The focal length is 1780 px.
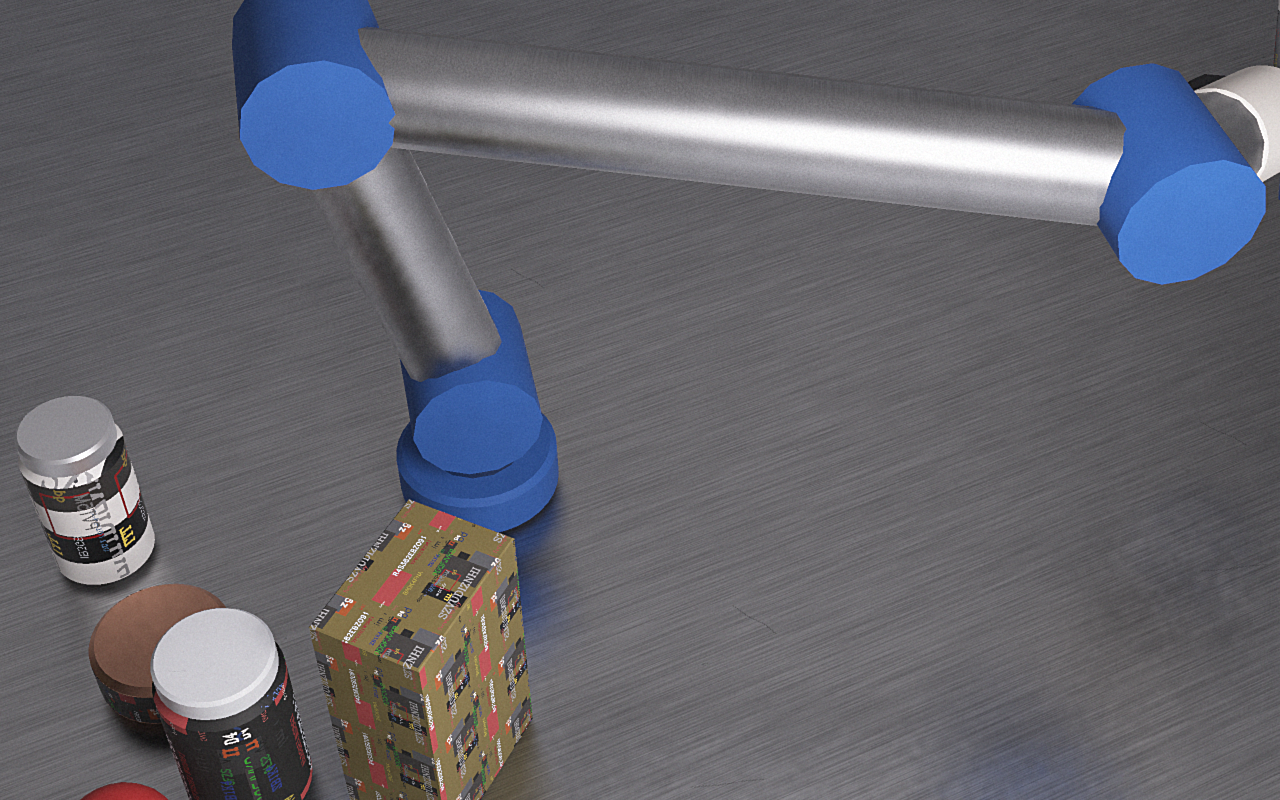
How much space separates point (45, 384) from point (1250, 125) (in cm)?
82.6

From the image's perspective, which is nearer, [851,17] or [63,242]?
[63,242]

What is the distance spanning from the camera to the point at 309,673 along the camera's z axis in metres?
1.08

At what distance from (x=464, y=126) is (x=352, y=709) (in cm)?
31.2

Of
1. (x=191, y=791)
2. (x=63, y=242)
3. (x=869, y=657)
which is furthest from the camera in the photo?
(x=63, y=242)

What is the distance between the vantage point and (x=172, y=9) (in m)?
1.61

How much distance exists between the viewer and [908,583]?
1125 mm

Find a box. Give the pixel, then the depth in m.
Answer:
[426, 660], 0.885 m

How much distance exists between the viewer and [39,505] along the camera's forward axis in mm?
1085

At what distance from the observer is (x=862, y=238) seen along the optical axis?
136.8 centimetres

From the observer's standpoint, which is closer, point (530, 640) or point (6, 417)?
point (530, 640)

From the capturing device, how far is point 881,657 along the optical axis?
42.70 inches

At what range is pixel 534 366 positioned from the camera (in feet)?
4.18

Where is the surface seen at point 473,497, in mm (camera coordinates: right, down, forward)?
(-107, 62, 1137)

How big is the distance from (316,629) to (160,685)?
97 millimetres

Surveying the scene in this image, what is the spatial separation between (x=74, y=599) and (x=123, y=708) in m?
0.11

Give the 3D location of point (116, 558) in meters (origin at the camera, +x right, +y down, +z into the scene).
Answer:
(-0.329, 0.100, 1.118)

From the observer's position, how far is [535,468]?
1.15m
